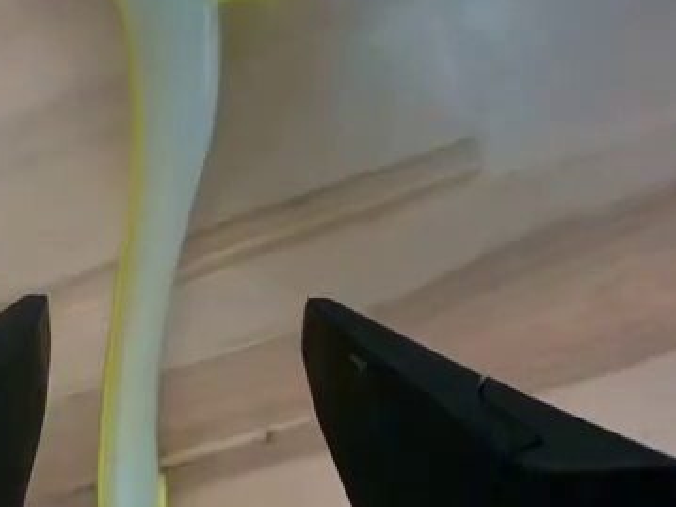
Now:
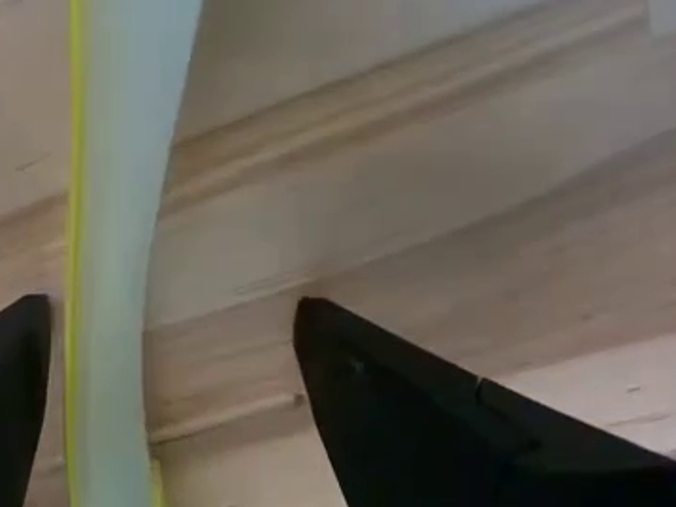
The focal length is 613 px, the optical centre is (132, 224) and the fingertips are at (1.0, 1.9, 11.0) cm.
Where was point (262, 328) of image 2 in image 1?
[239, 375]
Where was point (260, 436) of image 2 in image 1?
[237, 468]
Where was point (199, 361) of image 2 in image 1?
[195, 399]
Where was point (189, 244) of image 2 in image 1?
[192, 306]
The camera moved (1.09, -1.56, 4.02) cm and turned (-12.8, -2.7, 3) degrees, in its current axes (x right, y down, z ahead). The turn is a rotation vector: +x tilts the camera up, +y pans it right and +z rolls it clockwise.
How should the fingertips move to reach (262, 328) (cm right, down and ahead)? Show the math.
Match in image 1: (239, 375)
Lens distortion: small
With the camera's turn undone = (239, 375) rotated by (12.8, 2.7, -3) degrees = (270, 229)
Shift in y = 229 - 328 = -99 px
Pixels from centre = 229 - 224 = 5 px
Depth = (focal length * move down - pixels from centre * move ahead) / shift = (613 * (-1.56) - 5 * 4.02) / (-99) = (-956.28 - 20.1) / (-99) = -976.38 / (-99) = 9.9 cm
Right of the camera = (x - centre x) * depth / focal length = (262 - 132) * 9.9 / 613 = 2.1 cm
Down from the camera = (y - centre y) * depth / focal length = (328 - 224) * 9.9 / 613 = 1.7 cm
Offset = (right, down, depth) - fingertips = (2.1, 1.7, 9.9) - (1.0, 1.9, 11.0) = (1.1, -0.2, -1.1) cm
If I closed now, would that point be between the fingertips? yes
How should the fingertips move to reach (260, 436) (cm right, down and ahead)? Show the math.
Match in image 1: (237, 468)
Lens distortion: small
With the camera's turn undone = (237, 468) rotated by (12.8, 2.7, -3) degrees = (269, 315)
Shift in y = 315 - 436 = -121 px
Pixels from centre = 315 - 224 = 91 px
Depth = (focal length * move down - pixels from centre * move ahead) / shift = (613 * (-1.56) - 91 * 4.02) / (-121) = (-956.28 - 365.82) / (-121) = -1322.1 / (-121) = 10.9 cm
Right of the camera = (x - centre x) * depth / focal length = (260 - 132) * 10.9 / 613 = 2.3 cm
Down from the camera = (y - centre y) * depth / focal length = (436 - 224) * 10.9 / 613 = 3.8 cm
Offset = (right, down, depth) - fingertips = (2.3, 3.8, 10.9) - (1.0, 1.9, 11.0) = (1.3, 1.9, -0.1) cm
If I closed now, would that point be between the fingertips? maybe
